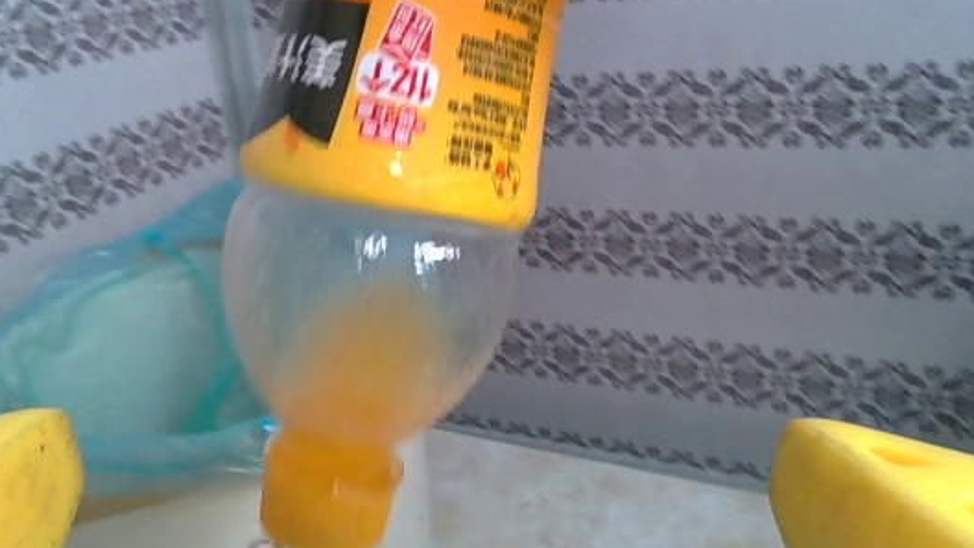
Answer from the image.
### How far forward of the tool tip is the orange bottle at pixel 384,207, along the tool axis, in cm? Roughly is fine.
approximately 5 centimetres

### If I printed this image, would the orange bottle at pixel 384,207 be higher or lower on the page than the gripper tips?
higher

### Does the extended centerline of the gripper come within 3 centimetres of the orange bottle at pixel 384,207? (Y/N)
Y

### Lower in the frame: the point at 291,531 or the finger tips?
the point at 291,531

